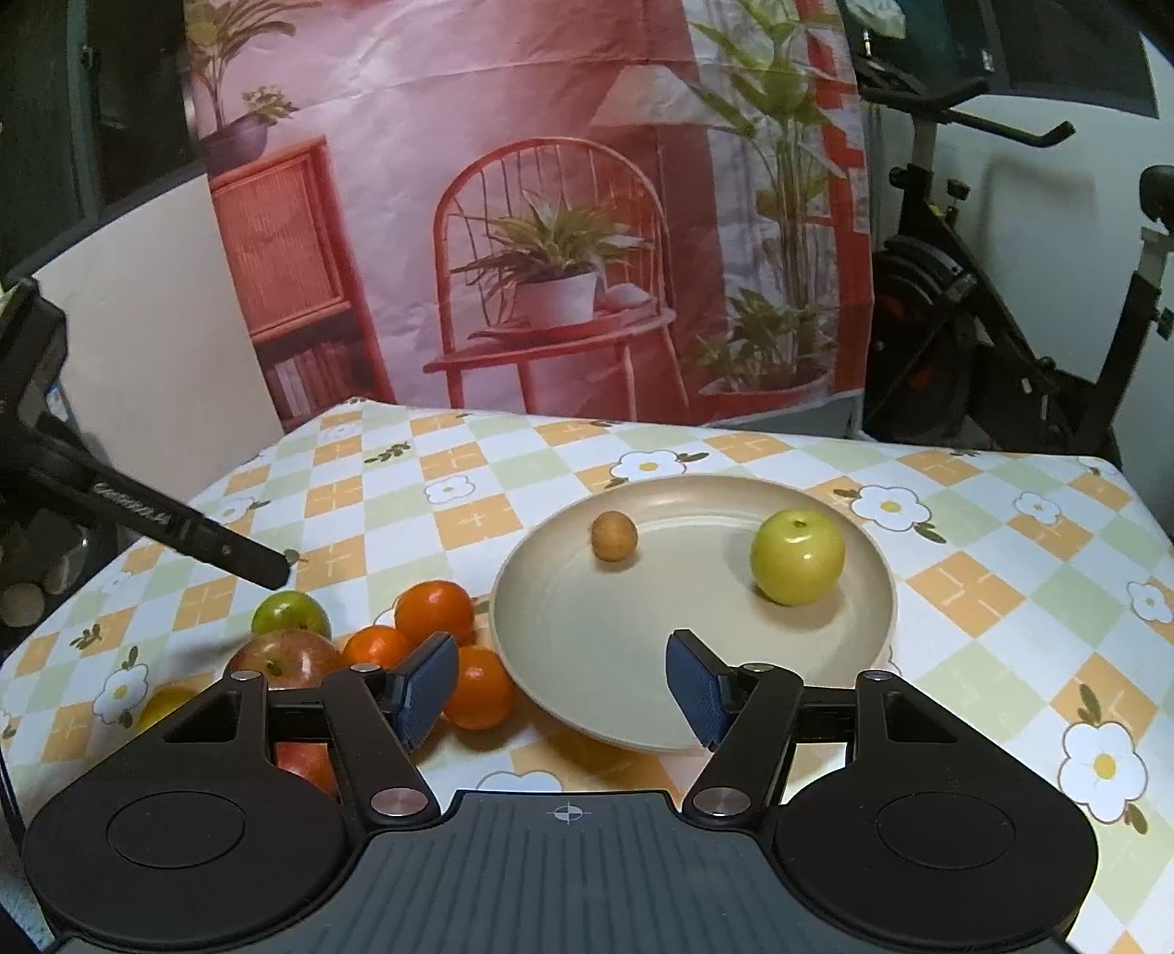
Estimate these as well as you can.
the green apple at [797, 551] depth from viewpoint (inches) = 9.3
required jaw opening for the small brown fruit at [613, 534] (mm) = 26
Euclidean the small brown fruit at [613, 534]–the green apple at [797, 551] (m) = 0.103
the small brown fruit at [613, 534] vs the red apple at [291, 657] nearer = red apple
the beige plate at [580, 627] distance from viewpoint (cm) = 27.3
